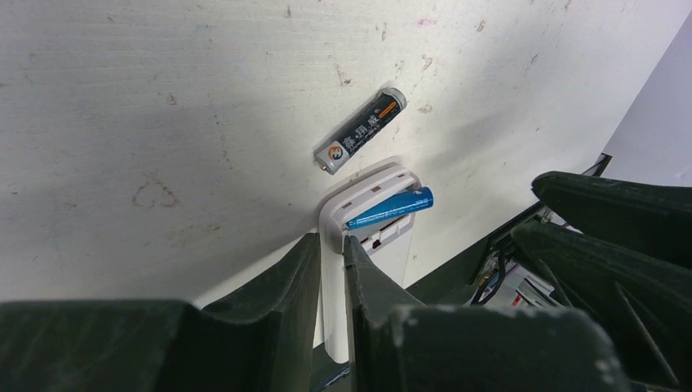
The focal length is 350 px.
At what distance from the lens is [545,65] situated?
0.234 metres

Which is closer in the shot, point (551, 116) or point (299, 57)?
point (299, 57)

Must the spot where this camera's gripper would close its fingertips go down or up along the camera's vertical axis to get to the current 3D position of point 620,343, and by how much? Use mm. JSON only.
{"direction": "down", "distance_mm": 43}

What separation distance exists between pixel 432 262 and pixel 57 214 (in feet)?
0.839

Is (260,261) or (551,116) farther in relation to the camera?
(551,116)

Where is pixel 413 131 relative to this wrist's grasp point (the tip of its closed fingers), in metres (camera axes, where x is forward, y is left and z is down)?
(0.022, -0.039, -0.050)

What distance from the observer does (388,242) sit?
178 millimetres

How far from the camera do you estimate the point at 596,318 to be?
5.89 inches

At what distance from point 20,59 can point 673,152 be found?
0.740m

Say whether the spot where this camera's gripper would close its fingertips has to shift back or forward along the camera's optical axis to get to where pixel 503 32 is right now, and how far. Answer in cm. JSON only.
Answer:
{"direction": "forward", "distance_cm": 2.7}

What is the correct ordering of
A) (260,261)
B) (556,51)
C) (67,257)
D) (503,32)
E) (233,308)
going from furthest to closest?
(556,51) > (503,32) > (260,261) > (67,257) > (233,308)

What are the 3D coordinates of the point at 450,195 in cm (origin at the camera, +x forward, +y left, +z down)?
(24.3, -7.3, -0.3)

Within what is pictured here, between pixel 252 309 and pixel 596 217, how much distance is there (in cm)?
15.3

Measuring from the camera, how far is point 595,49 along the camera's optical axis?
28.1 centimetres

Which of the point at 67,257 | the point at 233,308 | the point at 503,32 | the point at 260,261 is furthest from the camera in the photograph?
the point at 503,32

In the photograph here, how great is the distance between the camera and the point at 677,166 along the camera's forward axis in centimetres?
53.9

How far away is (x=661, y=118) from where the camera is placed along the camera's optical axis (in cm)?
53.6

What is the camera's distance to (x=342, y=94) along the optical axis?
0.128 meters

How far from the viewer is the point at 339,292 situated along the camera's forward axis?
0.182 meters

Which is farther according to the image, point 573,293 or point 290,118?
point 573,293

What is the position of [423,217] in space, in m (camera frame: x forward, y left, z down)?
(0.233, -0.053, 0.011)

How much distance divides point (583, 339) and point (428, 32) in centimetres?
13.6

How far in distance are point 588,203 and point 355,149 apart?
10.3 cm

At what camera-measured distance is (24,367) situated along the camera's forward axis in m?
0.030

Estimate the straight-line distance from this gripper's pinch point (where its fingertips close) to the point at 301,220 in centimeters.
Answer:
1.6

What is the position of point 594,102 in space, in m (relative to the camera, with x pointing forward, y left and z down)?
(0.364, -0.261, -0.102)

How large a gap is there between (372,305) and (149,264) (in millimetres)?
77
